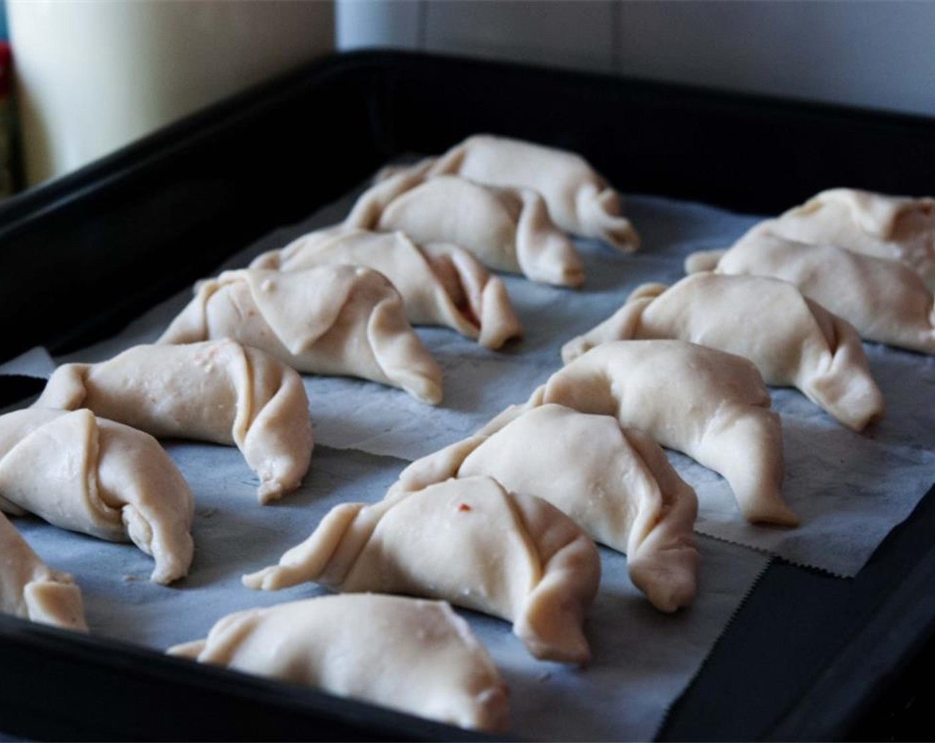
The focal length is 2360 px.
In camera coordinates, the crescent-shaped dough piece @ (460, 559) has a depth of 704mm.
